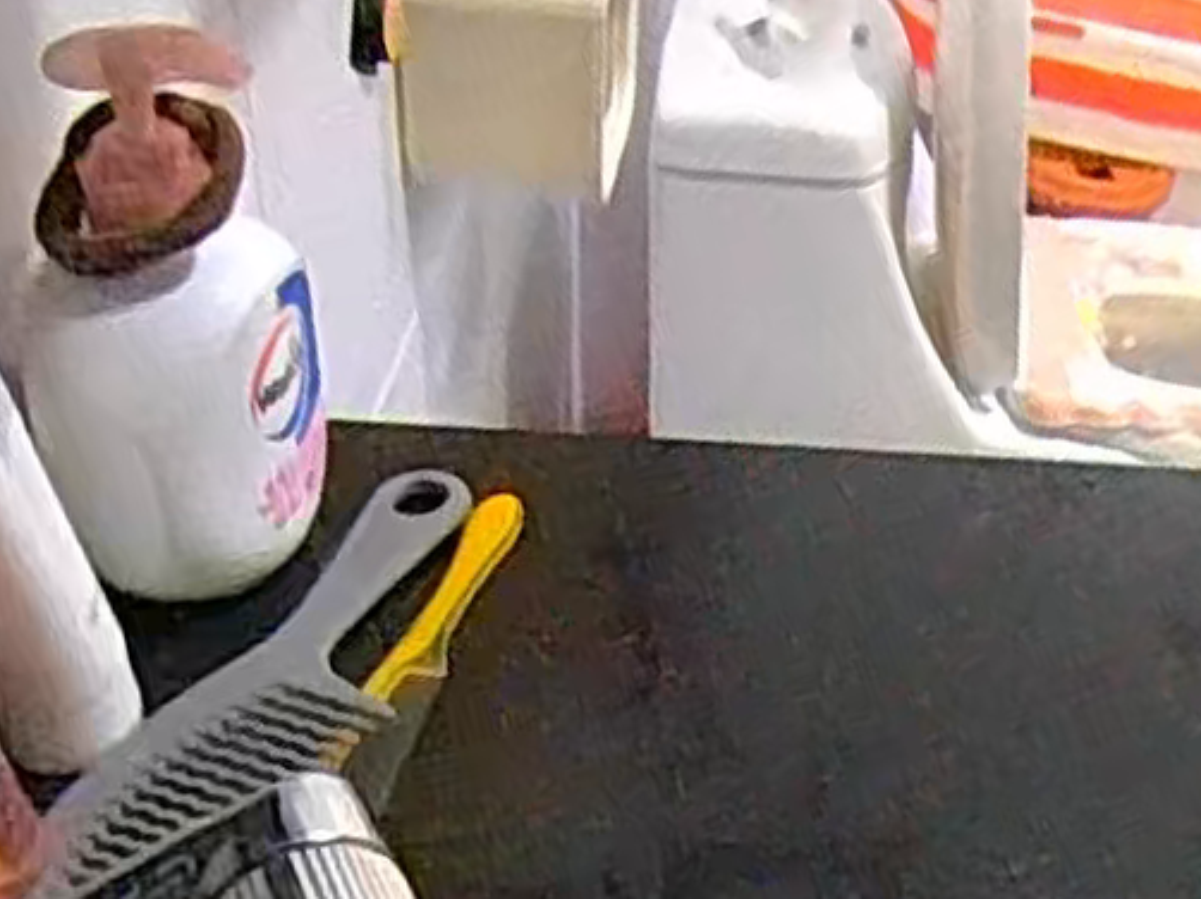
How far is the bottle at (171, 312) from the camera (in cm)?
48.6
